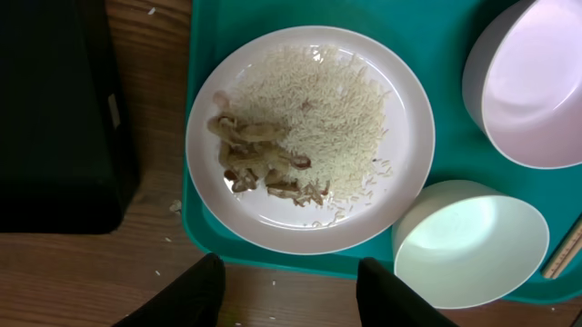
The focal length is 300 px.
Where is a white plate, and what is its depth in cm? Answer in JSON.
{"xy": [284, 227], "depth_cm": 26.7}
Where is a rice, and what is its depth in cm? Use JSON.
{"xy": [306, 91], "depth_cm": 21.0}
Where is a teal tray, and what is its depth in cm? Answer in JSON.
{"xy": [429, 28], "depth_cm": 20.4}
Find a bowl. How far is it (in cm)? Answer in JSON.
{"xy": [471, 234], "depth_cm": 27.7}
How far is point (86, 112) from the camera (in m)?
0.227
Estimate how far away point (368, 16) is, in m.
0.201
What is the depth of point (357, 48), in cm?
19.6
